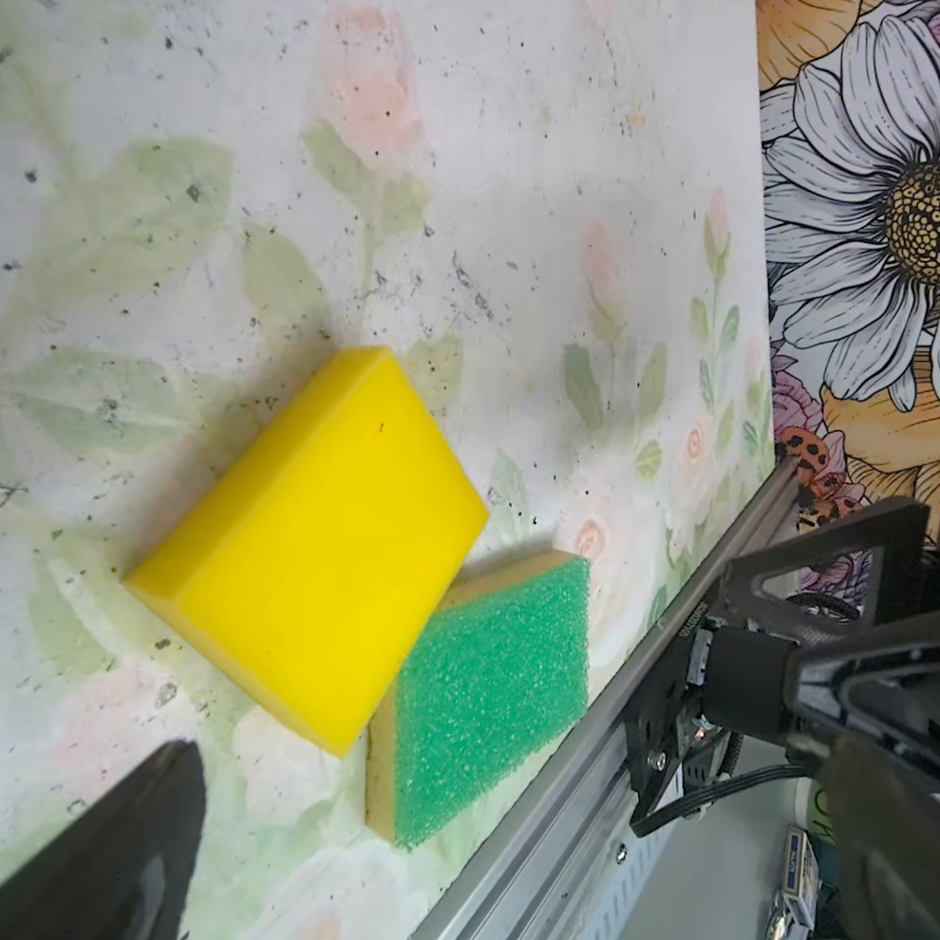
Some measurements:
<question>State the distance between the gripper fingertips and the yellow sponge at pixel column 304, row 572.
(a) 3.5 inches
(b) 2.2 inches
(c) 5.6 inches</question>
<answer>a</answer>
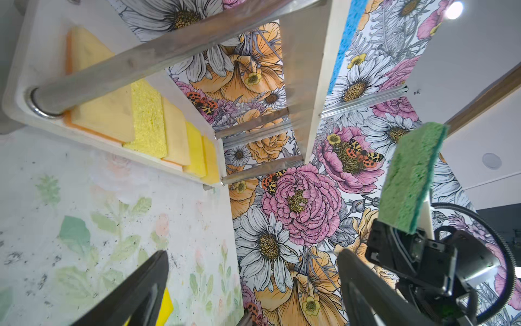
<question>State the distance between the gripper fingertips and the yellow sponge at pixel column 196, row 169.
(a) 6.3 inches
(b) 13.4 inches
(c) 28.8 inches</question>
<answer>b</answer>
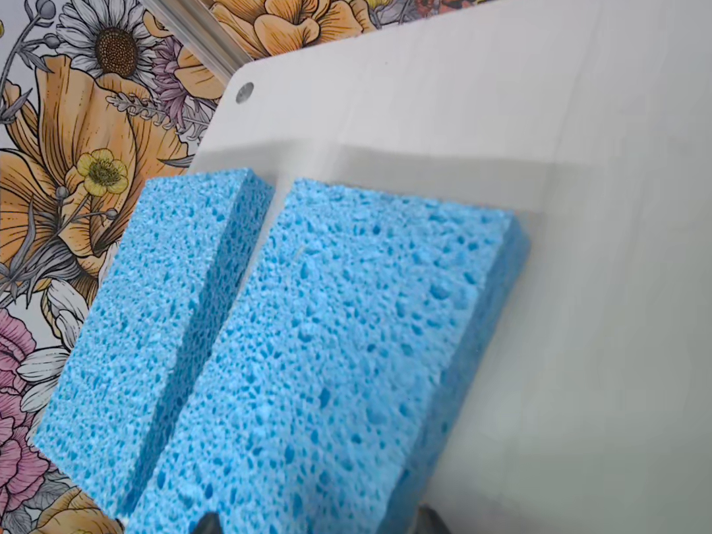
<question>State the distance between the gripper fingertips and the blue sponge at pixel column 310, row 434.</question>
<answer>0.8 inches</answer>
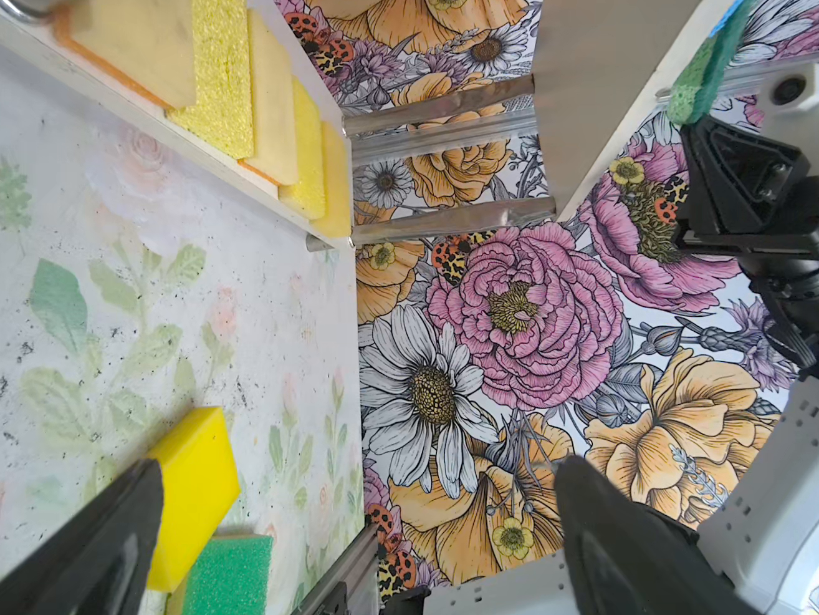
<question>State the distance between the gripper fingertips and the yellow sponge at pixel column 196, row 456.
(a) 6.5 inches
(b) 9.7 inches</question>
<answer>b</answer>
